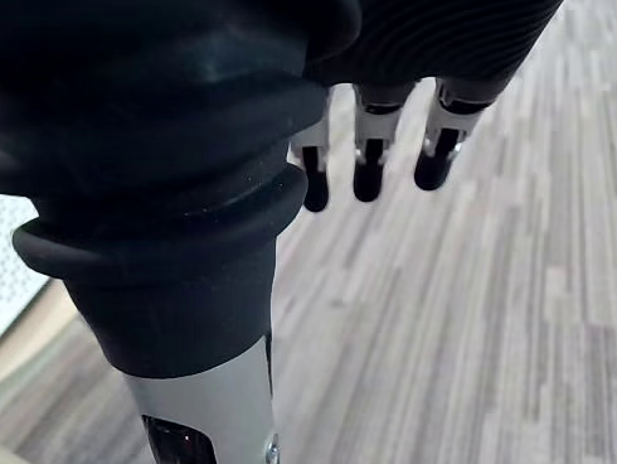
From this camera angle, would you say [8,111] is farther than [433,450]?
No

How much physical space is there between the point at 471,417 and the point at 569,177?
0.710m

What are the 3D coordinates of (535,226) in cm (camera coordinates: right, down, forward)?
(53.9, -1.3, 87.3)

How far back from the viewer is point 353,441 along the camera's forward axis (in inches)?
25.47

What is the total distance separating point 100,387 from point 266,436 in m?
1.051

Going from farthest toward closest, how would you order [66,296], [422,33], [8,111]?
[66,296] > [422,33] > [8,111]

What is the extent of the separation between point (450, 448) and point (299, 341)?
39.3cm

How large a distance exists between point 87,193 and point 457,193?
113.8 cm

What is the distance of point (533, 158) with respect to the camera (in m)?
1.086

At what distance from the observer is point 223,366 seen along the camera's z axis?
65 millimetres

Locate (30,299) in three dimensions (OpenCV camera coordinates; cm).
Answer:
(-38.2, 9.4, 54.6)

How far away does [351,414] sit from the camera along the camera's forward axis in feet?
2.254

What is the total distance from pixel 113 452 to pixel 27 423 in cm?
32.7

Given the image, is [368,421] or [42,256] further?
[368,421]

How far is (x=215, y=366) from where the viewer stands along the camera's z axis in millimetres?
64

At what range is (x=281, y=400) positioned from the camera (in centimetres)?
76.7

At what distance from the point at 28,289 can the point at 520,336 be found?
0.801 metres

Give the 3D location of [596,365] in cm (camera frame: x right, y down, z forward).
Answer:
(47.5, 21.9, 59.2)

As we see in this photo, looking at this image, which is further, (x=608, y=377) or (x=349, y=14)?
(x=608, y=377)

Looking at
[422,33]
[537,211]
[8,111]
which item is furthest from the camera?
[537,211]

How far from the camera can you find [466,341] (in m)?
0.713

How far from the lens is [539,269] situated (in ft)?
2.553

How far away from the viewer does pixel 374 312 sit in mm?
853
